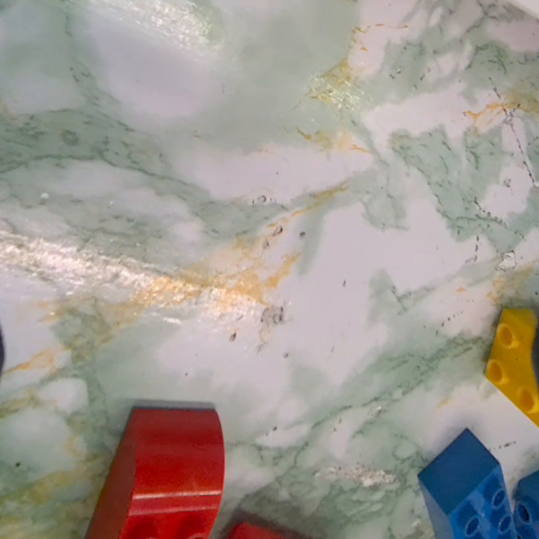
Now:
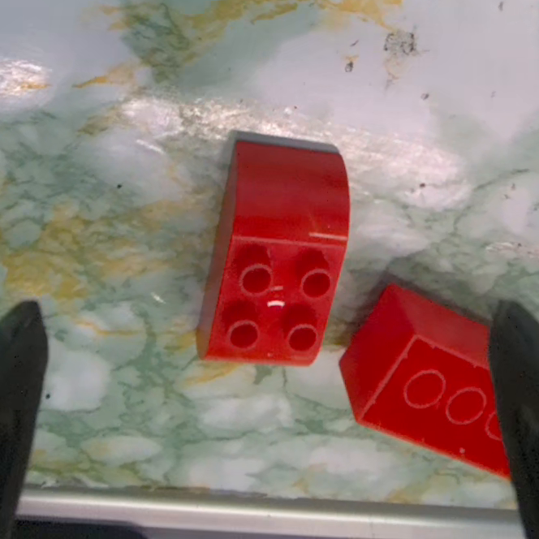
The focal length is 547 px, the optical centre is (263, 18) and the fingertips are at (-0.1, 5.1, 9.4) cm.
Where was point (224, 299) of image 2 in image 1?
out of view
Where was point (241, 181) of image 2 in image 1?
[136, 446]
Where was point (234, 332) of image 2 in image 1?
out of view
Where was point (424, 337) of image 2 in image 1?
out of view
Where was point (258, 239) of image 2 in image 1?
[151, 509]
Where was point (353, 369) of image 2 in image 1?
out of view
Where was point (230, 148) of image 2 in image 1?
[126, 415]
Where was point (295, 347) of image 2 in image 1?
out of view
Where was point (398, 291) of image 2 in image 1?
[246, 525]
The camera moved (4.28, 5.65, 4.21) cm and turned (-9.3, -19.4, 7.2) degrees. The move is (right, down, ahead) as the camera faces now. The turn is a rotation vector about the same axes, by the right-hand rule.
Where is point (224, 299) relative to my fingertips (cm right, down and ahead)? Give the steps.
Same point in image 1: out of view, so can't triangulate
Estimated depth: about 14.6 cm
Right of the camera: about -1.1 cm
Down from the camera: about 7.1 cm
From the fingertips = (right, down, depth) - fingertips = (-1.1, 7.1, 14.6) - (-0.1, 5.1, 9.4) = (-1.0, 2.0, 5.2) cm
If I closed now, would that point be between the fingertips? no
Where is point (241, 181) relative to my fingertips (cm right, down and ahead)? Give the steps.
Same point in image 1: (136, 446)
Lens distortion: small, but non-square pixels can throw off triangulation
Estimated depth: about 14.6 cm
Right of the camera: about -0.6 cm
Down from the camera: about 4.1 cm
From the fingertips = (right, down, depth) - fingertips = (-0.6, 4.1, 14.6) - (-0.1, 5.1, 9.4) = (-0.5, -1.0, 5.2) cm
If I closed now, would that point be between the fingertips? no
